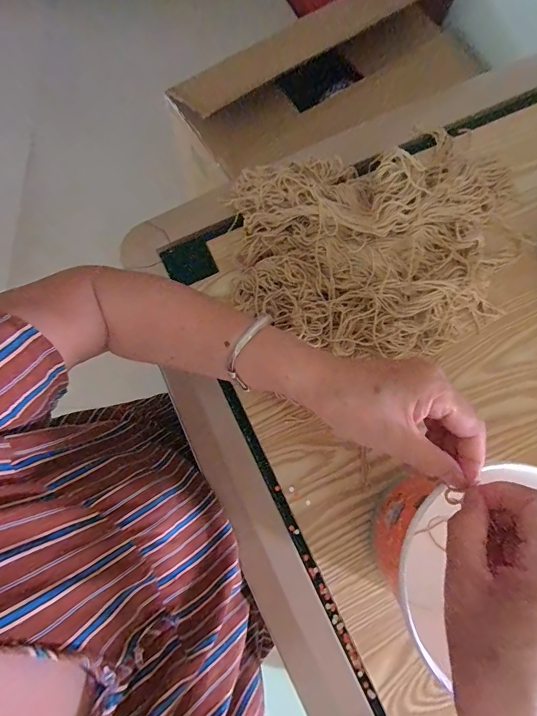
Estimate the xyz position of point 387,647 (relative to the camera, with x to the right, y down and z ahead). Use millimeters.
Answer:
(115, 280, 363)

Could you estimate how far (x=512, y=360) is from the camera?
421 millimetres

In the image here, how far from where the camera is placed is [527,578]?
19.3 centimetres

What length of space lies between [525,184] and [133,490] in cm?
56.2

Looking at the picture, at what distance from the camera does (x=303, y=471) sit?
394mm

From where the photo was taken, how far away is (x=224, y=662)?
0.308 m

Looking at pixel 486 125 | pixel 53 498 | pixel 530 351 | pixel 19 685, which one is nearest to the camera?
pixel 19 685

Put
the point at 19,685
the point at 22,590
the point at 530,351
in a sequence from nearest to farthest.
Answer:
the point at 19,685, the point at 22,590, the point at 530,351

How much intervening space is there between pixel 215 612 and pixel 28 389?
0.229 meters

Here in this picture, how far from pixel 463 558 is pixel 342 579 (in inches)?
7.59

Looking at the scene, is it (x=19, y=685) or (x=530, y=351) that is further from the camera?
(x=530, y=351)

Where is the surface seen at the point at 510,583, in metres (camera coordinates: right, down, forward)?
(0.126, 0.118, 0.196)

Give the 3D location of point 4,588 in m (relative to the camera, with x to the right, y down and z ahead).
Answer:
(-0.134, 0.116, 0.190)

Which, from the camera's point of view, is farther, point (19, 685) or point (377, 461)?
point (377, 461)

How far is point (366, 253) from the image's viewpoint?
39.1cm

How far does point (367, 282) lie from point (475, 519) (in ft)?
0.802

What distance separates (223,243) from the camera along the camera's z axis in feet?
1.436

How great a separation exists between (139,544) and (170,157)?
1.086m

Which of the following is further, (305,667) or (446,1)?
(446,1)

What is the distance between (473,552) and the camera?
21.4cm

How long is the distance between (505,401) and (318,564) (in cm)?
26.6

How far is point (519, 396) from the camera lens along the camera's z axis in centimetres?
41.2

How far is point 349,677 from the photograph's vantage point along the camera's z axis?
1.205 ft
